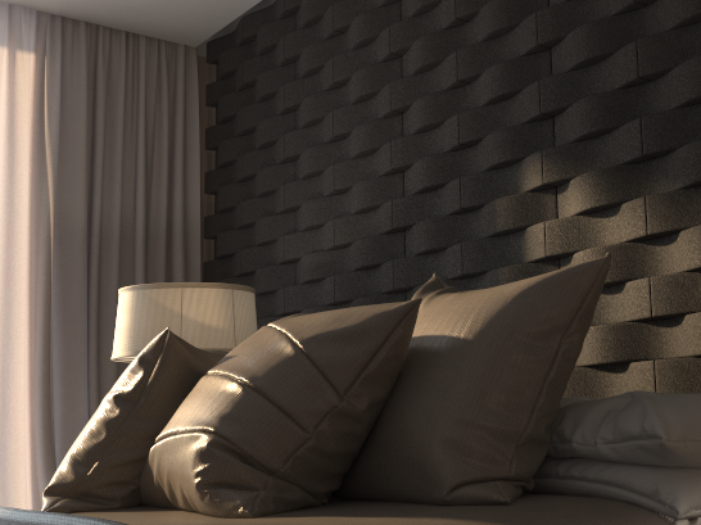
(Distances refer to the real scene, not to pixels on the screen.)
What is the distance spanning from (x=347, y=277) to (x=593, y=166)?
1307 millimetres

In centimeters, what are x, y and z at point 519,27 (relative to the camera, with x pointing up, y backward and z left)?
(68, -320, -48)

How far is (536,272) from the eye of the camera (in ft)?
10.1

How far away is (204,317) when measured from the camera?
373cm

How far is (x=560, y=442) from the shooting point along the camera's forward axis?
225 cm

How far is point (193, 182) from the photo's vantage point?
5263 mm

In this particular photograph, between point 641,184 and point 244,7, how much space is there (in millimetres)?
2543

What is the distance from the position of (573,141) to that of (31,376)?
267cm

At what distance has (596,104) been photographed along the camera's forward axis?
285 centimetres

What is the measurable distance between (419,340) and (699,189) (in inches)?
30.8

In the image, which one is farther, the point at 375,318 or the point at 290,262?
the point at 290,262

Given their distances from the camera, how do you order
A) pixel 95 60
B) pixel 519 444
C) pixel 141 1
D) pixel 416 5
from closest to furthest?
1. pixel 519 444
2. pixel 416 5
3. pixel 141 1
4. pixel 95 60

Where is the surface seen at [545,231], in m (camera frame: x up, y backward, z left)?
(0.08, -3.01, -0.52)

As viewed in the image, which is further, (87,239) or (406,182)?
(87,239)

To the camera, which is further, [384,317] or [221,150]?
[221,150]

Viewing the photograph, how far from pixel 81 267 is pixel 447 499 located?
10.2 feet

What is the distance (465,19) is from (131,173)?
215 cm

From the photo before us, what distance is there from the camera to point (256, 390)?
224cm

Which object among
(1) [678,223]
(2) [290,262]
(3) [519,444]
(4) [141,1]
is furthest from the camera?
(4) [141,1]

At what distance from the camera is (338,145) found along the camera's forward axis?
4.18m

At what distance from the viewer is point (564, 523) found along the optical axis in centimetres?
186

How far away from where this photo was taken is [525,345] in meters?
2.18

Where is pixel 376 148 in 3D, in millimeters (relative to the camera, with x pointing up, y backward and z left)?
(389, -3886, -90)
